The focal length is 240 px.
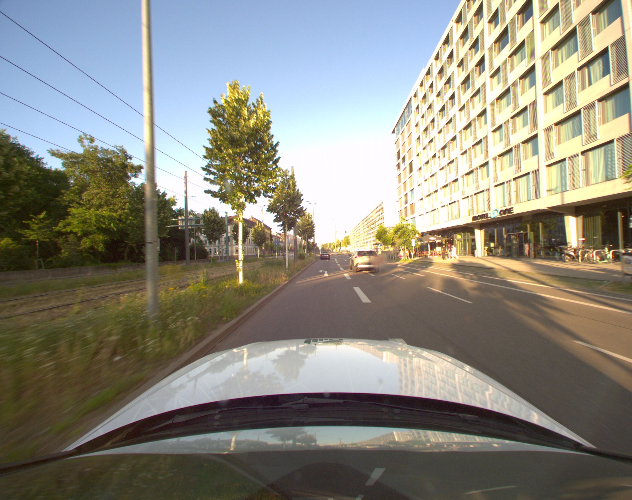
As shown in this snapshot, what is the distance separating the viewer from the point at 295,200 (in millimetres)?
17976

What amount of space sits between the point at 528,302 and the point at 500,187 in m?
22.9

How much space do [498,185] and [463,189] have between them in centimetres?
560

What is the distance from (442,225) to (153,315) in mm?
38197

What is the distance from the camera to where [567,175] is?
1681 centimetres

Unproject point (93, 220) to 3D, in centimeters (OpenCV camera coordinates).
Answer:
(-2485, -304, 2590)

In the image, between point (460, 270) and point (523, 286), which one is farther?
point (460, 270)

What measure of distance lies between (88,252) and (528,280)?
1574 inches

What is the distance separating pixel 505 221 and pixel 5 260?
47.4 metres

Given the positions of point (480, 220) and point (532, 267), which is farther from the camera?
point (480, 220)

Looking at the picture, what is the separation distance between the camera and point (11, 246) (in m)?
20.9

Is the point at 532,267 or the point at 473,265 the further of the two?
the point at 473,265

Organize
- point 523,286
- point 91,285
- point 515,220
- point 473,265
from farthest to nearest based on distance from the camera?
1. point 515,220
2. point 473,265
3. point 91,285
4. point 523,286

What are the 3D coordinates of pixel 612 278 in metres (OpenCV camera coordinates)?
(12.44, 1.28, 10.08)

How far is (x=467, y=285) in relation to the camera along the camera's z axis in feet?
33.6

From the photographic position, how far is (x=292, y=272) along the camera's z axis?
47.5 ft

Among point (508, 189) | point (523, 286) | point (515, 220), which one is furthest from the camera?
point (515, 220)

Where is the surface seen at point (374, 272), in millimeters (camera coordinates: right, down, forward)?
(3737, 1664, 16484)

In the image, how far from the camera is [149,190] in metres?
3.97

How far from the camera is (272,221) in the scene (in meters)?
18.4

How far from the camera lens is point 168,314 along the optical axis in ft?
14.2

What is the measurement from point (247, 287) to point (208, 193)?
13.0ft

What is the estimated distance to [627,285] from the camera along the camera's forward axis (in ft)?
28.2
